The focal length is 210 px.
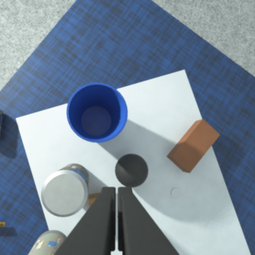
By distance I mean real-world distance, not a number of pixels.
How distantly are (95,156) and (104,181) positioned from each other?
0.159ft

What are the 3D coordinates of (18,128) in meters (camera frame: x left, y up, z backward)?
(0.191, -0.002, -0.358)

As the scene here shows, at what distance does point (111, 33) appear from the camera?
1.331ft

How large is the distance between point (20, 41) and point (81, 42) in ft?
3.432

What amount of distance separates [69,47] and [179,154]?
283 millimetres

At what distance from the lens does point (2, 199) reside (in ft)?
1.119

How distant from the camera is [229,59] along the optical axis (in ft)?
1.454

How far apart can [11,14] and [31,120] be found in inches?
47.47

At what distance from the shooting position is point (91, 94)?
12.85 inches

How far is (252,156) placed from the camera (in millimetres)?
428

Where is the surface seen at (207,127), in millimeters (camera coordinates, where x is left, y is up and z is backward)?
(-145, 1, -388)

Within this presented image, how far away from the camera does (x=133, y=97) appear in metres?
0.399

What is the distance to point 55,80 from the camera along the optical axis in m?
0.378

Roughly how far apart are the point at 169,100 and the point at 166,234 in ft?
0.816

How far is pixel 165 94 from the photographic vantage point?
41.1cm

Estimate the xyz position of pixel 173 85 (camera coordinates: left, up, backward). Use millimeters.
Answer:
(-90, 82, -415)

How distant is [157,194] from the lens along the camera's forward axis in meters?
0.387
